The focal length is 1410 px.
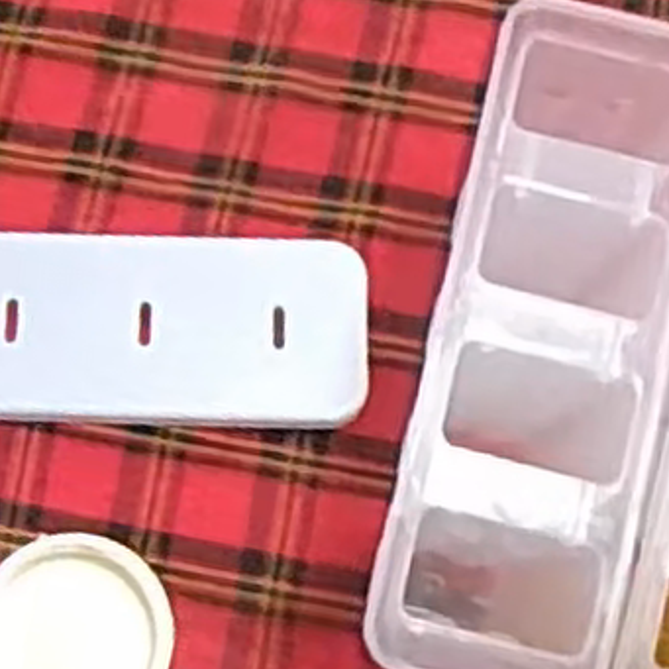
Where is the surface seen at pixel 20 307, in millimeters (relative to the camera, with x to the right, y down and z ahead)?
(-80, -7, 353)

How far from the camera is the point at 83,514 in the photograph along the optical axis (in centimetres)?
34.8

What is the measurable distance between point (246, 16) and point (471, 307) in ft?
0.447

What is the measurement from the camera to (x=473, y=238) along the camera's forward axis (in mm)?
294

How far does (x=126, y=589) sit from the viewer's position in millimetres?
329

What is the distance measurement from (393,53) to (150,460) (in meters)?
0.130

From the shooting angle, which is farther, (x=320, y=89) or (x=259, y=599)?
(x=320, y=89)

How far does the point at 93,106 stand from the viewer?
376mm

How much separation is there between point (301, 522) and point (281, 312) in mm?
54

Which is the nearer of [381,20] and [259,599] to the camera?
[259,599]

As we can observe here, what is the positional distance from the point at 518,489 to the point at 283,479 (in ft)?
0.286

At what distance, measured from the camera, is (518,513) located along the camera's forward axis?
285mm

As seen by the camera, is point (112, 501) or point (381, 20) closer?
point (112, 501)

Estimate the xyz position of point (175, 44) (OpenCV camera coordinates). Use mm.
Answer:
(-43, -79, 382)

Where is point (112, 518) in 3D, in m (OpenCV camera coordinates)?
(-0.056, 0.046, 0.349)

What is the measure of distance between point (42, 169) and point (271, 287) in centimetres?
7.0

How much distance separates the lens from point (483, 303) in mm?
289

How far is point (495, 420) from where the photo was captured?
0.287 meters

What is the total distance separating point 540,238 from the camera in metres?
0.300

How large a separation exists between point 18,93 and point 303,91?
0.077m

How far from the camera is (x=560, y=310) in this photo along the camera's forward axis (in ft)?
0.961
